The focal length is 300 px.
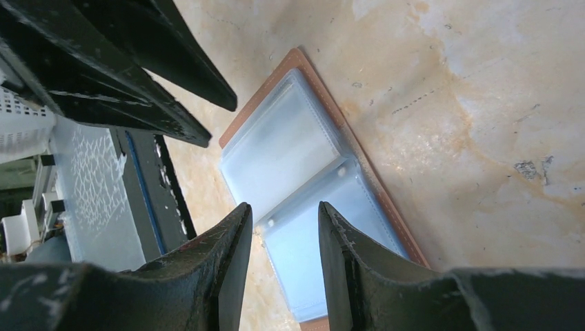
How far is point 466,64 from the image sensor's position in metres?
0.125

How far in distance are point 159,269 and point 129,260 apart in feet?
1.385

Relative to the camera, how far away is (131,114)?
0.161 m

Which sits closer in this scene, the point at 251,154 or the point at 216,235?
the point at 216,235

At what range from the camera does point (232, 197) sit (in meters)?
0.250

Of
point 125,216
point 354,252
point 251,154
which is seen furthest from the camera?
point 125,216

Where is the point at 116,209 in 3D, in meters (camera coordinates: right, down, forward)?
(-0.258, 0.062, 0.435)

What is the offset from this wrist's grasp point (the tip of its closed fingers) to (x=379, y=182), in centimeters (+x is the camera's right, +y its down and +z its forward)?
(5.0, -1.3, 0.9)

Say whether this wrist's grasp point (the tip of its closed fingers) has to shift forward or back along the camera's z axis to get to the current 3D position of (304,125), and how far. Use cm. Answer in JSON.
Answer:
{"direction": "forward", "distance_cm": 3.0}

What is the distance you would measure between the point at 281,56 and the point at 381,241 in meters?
0.131

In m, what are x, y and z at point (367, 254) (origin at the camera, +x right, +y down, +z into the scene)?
(0.021, 0.025, 0.085)

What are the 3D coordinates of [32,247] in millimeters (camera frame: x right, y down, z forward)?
(-733, 224, 828)

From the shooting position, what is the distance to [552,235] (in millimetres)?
112

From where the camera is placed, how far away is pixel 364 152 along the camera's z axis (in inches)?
6.38

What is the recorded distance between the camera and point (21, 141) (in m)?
0.646

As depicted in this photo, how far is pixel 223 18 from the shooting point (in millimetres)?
233

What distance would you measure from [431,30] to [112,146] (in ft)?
1.410

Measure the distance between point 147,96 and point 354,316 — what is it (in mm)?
132

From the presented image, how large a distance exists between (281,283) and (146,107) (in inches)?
5.60

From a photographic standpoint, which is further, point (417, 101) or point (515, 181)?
point (417, 101)

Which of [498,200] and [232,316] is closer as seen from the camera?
[232,316]

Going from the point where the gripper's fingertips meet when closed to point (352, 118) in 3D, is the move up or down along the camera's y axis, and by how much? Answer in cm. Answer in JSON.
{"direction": "up", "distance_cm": 4.8}

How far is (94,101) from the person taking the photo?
161mm

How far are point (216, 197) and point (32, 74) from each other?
157mm

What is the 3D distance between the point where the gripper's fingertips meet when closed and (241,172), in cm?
8.1

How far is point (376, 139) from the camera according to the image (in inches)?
6.18

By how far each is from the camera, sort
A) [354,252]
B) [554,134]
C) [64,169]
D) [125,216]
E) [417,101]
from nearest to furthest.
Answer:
[354,252] < [554,134] < [417,101] < [125,216] < [64,169]
